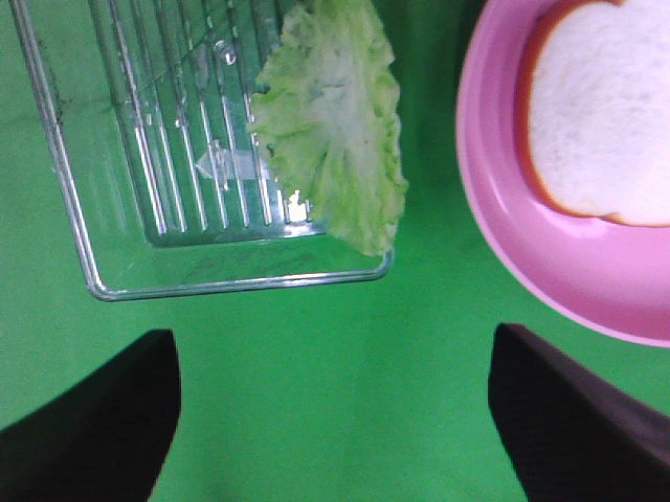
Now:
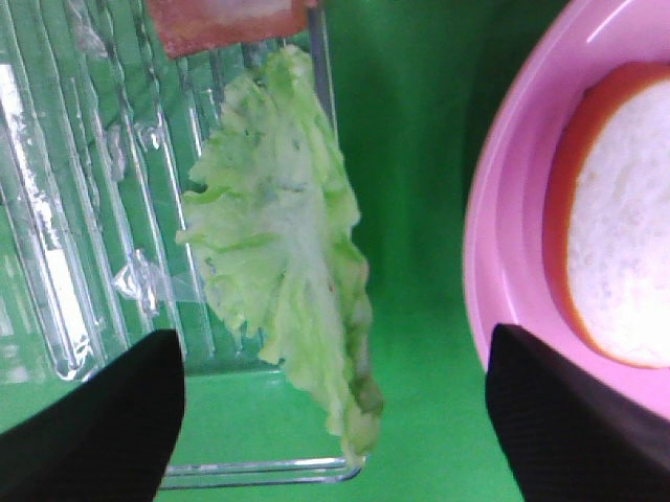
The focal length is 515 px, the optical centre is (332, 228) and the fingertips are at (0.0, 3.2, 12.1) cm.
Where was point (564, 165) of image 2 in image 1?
[525, 68]
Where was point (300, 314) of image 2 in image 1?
[340, 178]
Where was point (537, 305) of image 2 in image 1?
[509, 178]
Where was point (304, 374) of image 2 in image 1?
[341, 225]
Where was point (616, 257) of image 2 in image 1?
[562, 131]
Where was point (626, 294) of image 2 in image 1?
[571, 158]
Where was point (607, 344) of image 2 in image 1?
[560, 197]
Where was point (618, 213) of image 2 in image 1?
[562, 99]
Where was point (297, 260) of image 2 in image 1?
[337, 139]
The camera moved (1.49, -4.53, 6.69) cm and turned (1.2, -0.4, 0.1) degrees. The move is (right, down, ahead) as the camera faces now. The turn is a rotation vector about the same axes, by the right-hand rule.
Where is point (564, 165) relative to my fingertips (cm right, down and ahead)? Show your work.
Match in image 1: (525, 68)
Lens distortion: small
With the camera's turn undone = (525, 68) rotated by (-1.2, 0.4, -0.1) degrees = (528, 79)
Shift in y = 79 - 165 = -86 px
Pixels from centre = 79 - 228 = -149 px
Depth = (focal length × move down - pixels from centre × move ahead) / shift = (515 × (-4.53) - (-149) × 6.69) / (-86) = (-2332.95 - (-996.81)) / (-86) = -1336.14 / (-86) = 15.5 cm
Right of the camera = (x - centre x) × depth / focal length = (564 - 332) × 15.5 / 515 = 7.0 cm
Down from the camera = (y - centre y) × depth / focal length = (165 - 228) × 15.5 / 515 = -1.9 cm
Offset = (right, down, depth) - fingertips = (7.0, -1.9, 15.5) - (0.0, 3.2, 12.1) = (7.0, -5.1, 3.4) cm
Would closing now pinch that exact spot? no
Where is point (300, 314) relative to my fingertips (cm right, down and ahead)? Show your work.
Match in image 1: (340, 178)
Lens distortion: small
With the camera's turn undone = (340, 178) rotated by (-1.2, 0.4, -0.1) degrees = (344, 189)
Shift in y = 189 - 314 = -125 px
Pixels from centre = 189 - 228 = -39 px
Depth = (focal length × move down - pixels from centre × move ahead) / shift = (515 × (-4.53) - (-39) × 6.69) / (-125) = (-2332.95 - (-260.91)) / (-125) = -2072.04 / (-125) = 16.6 cm
Right of the camera = (x - centre x) × depth / focal length = (300 - 332) × 16.6 / 515 = -1.0 cm
Down from the camera = (y - centre y) × depth / focal length = (314 - 228) × 16.6 / 515 = 2.8 cm
Offset = (right, down, depth) - fingertips = (-1.0, 2.8, 16.6) - (0.0, 3.2, 12.1) = (-1.0, -0.4, 4.5) cm
Would closing now pinch that exact spot? no
